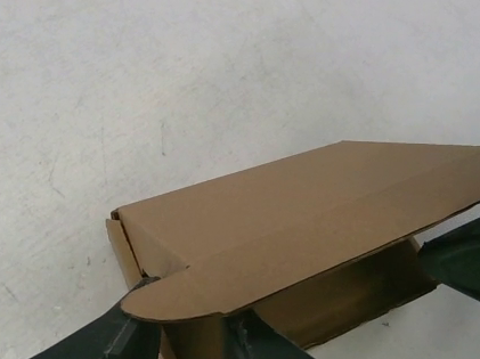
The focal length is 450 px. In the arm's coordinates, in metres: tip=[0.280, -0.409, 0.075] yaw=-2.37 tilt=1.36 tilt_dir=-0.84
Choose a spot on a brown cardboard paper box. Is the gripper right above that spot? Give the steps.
Brown cardboard paper box: at (299, 237)
Going straight down, the gripper lands at: (189, 291)
Offset right in the picture ≈ 0.023 m
Offset up in the picture ≈ 0.004 m
Picture right, in the arm's axes = (cos(yaw), sin(yaw)) = (cos(-2.37), sin(-2.37)) = (-0.717, -0.697)
Picture up, in the arm's axes = (-sin(yaw), cos(yaw)) = (0.697, -0.717)
Move = offset right * picture right + offset up * picture up = 0.023 * (-0.717, -0.697) + 0.004 * (0.697, -0.717) = (-0.014, -0.019) m
Target = tip + move = (0.280, -0.409) + (-0.014, -0.019) = (0.266, -0.428) m
Length of the move = sqrt((-0.014)^2 + (-0.019)^2) = 0.024 m
Lined up (within 0.02 m)? 0.024 >= 0.02, so no
